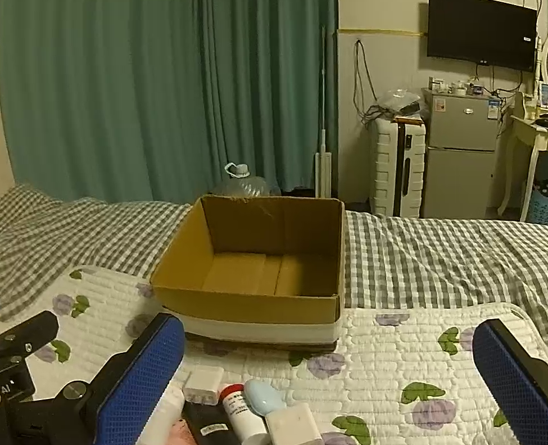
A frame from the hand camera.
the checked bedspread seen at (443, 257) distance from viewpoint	20.6 inches
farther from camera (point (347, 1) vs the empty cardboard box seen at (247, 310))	point (347, 1)
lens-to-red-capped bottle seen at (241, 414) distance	13.1 inches
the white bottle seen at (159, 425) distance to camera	12.0 inches
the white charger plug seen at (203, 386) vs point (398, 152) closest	the white charger plug seen at (203, 386)
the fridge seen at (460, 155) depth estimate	65.3 inches
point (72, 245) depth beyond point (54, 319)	16.7 inches
